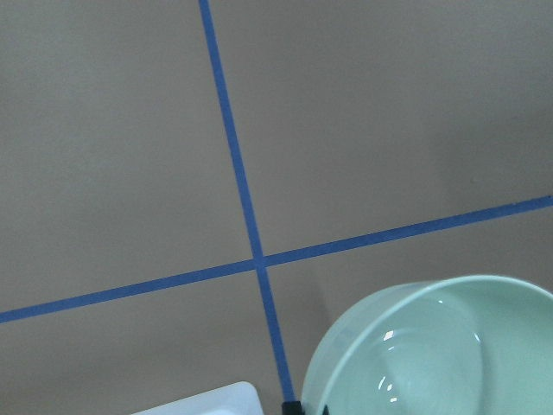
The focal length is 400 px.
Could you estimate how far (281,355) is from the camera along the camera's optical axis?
361 millimetres

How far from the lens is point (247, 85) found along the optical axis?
0.396 m

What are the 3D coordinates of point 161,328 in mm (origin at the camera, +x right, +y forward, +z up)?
(-108, 374, -110)

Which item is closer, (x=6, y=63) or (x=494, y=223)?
(x=494, y=223)

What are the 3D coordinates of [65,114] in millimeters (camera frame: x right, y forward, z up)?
(-216, 410, 97)

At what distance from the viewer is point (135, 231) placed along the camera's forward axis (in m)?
0.388

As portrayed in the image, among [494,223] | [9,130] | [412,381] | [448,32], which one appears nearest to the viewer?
[412,381]

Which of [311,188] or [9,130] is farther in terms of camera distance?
[9,130]

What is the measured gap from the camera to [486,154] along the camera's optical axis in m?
0.366

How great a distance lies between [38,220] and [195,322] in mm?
189

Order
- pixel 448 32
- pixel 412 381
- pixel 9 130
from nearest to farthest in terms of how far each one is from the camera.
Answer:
pixel 412 381 → pixel 448 32 → pixel 9 130

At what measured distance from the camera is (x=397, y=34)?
38.8cm

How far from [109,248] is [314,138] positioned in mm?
224

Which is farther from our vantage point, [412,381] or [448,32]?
[448,32]

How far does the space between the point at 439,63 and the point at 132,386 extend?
41.6cm

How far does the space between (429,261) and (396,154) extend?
10.2 cm

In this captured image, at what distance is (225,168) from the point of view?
38.8 centimetres

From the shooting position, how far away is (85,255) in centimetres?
38.9

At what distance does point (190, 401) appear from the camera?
361 millimetres

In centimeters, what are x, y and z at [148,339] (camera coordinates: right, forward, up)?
(-12.0, 37.4, -12.0)

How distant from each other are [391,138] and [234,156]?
5.89 inches

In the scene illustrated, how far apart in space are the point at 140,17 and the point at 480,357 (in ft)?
1.393

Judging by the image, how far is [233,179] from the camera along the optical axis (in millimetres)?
385
